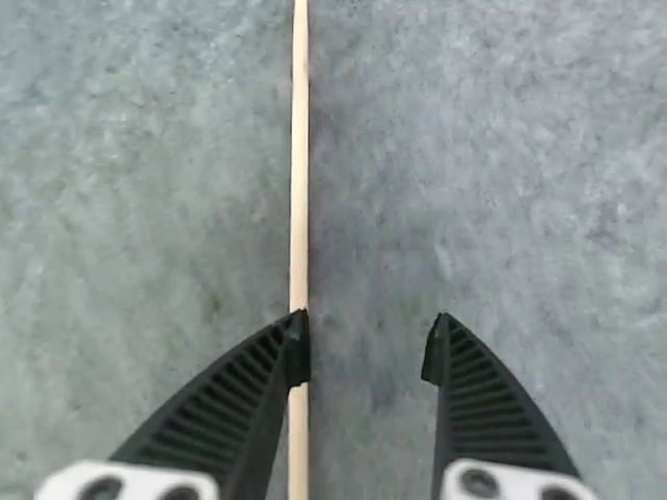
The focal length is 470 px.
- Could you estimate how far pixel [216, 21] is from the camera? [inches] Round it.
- approx. 7 in
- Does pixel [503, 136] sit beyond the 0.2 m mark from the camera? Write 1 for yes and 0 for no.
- 0
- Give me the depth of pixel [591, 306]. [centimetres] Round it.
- approx. 14 cm
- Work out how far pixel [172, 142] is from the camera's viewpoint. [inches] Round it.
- approx. 7 in
